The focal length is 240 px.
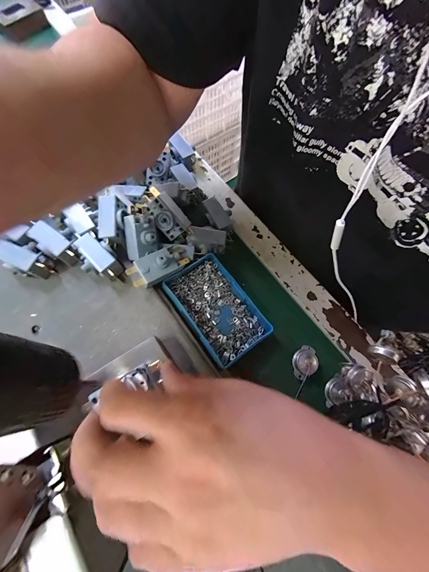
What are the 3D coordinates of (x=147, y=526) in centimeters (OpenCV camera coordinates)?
(-3.0, 10.8, 10.9)

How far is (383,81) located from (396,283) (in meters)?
0.17

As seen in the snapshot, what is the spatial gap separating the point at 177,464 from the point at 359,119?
242 millimetres

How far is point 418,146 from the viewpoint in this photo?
150mm

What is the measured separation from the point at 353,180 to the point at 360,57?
8.6 centimetres

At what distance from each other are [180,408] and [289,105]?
0.24 m

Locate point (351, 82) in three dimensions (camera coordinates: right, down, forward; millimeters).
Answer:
(90, -133, 159)

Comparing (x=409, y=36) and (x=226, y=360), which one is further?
(x=226, y=360)

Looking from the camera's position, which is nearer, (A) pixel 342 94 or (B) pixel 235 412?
(B) pixel 235 412

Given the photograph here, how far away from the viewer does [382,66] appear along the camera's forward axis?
14.7 cm

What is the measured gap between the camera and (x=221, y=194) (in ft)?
1.12

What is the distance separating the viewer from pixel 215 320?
0.915ft

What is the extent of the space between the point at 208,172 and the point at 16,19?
18.27 inches

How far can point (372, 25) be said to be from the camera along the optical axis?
13.5 cm

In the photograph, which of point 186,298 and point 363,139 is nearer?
point 363,139

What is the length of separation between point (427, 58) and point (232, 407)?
21.6 cm

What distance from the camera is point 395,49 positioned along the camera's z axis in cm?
13.9

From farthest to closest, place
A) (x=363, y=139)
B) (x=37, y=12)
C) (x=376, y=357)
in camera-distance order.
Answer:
(x=37, y=12) → (x=376, y=357) → (x=363, y=139)

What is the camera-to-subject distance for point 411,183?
166 millimetres

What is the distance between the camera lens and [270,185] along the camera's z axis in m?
0.34

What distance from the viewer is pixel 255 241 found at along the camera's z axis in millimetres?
320

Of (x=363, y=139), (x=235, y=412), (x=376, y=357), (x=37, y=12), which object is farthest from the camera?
(x=37, y=12)

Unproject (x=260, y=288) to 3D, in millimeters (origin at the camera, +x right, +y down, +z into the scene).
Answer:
(93, 5, 492)
